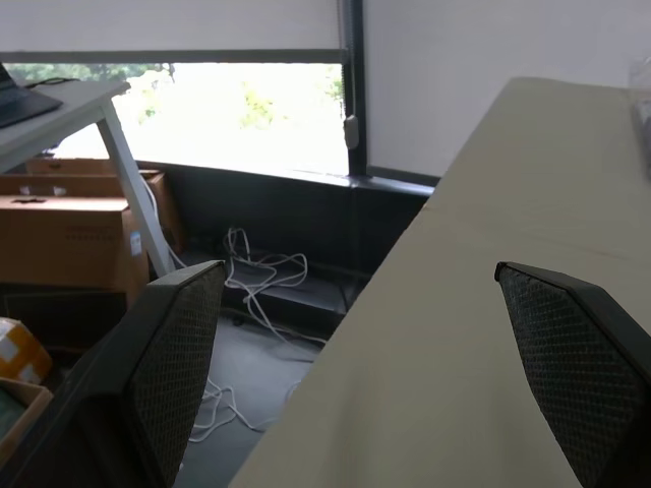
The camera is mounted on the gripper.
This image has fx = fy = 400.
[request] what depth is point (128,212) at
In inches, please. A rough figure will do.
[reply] Looks like 43 in.
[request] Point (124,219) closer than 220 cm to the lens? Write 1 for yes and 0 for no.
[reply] 1
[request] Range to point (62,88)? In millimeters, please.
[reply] Depth: 913 mm.
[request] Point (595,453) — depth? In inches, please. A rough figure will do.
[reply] Its depth is about 3 in.
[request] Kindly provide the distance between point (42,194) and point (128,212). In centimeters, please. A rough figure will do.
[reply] Just about 42 cm.
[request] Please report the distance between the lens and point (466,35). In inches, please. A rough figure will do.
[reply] It's 32 in away.
